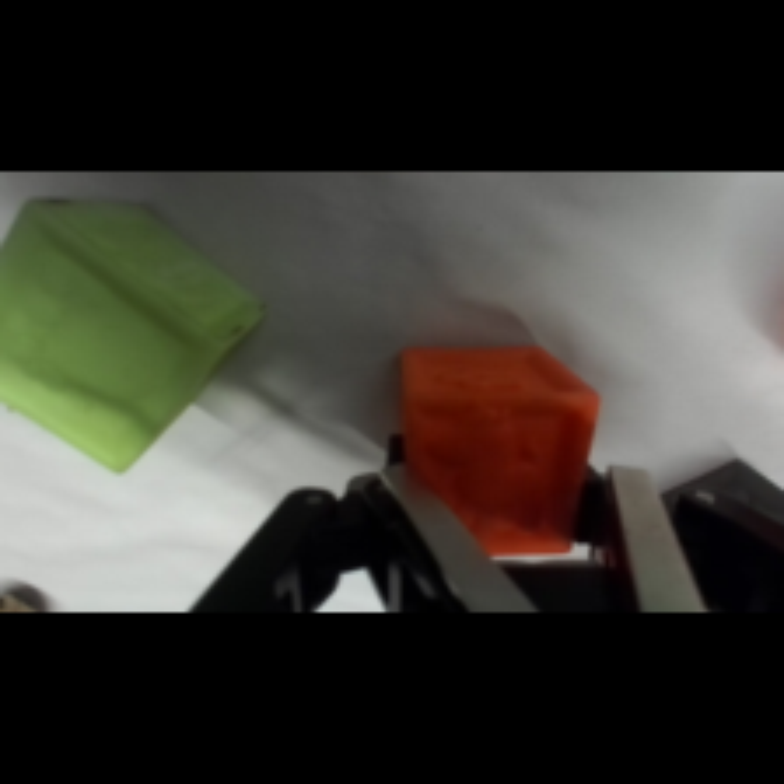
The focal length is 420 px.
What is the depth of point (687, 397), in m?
0.172
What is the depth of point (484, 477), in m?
0.118
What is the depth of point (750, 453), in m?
0.182
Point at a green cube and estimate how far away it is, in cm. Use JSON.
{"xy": [113, 323], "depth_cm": 10.9}
